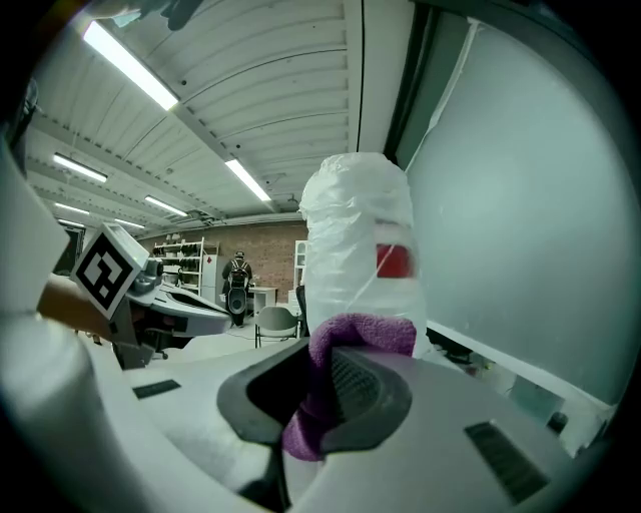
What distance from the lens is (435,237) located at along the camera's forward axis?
2.692 feet

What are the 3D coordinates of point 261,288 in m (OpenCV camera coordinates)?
(-1.462, 0.643, 3.609)

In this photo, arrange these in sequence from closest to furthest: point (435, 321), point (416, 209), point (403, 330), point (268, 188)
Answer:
1. point (403, 330)
2. point (435, 321)
3. point (416, 209)
4. point (268, 188)

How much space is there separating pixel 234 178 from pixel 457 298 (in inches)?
135.49

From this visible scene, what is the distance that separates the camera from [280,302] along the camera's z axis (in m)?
3.58

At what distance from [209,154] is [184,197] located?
174.1cm

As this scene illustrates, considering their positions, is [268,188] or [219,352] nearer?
[219,352]

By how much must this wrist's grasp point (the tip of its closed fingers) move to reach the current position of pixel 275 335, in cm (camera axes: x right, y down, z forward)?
(-46.1, 71.0, 136.1)

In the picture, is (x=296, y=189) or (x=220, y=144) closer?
(x=220, y=144)

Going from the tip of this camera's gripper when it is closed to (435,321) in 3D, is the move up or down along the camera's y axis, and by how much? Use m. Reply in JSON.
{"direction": "down", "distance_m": 0.311}

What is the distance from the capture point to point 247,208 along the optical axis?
11.881 feet

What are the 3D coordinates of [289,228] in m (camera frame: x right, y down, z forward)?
(-0.765, -0.828, 3.679)

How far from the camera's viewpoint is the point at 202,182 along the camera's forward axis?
2.41m

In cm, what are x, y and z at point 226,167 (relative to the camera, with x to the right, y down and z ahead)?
(-160.6, -161.9, 211.0)

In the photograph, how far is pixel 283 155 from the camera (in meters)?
2.02

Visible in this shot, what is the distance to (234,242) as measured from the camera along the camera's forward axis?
12.664ft

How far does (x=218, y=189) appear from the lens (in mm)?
2729

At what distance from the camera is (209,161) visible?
189.2 centimetres

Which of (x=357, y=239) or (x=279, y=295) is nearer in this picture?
(x=357, y=239)

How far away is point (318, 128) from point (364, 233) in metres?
2.10

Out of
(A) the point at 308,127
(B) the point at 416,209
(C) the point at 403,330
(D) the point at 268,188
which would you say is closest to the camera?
(C) the point at 403,330

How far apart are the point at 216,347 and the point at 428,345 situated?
2635 millimetres

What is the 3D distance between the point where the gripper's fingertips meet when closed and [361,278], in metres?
0.15

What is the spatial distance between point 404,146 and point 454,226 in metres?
1.18

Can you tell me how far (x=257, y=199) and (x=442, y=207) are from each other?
140.80 inches

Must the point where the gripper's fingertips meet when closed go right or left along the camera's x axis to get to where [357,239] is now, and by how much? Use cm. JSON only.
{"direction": "right", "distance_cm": 6.3}

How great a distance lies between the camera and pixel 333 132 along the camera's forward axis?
1.61m
